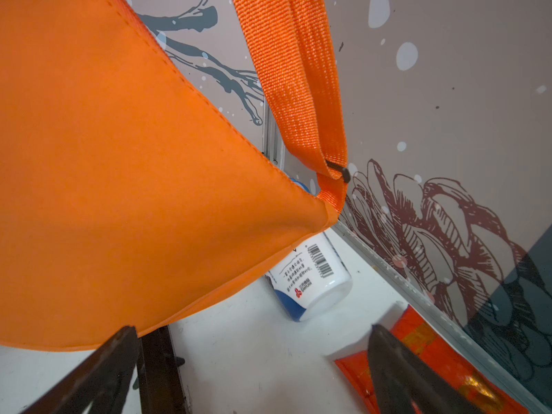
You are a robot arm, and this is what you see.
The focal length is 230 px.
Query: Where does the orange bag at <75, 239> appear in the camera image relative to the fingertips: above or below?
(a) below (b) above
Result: b
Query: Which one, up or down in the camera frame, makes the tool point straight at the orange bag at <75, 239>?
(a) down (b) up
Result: b
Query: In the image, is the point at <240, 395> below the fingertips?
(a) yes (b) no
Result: a
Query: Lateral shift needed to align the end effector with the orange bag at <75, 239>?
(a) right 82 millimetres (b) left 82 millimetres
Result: b
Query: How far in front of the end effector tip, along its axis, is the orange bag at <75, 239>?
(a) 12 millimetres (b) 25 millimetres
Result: b
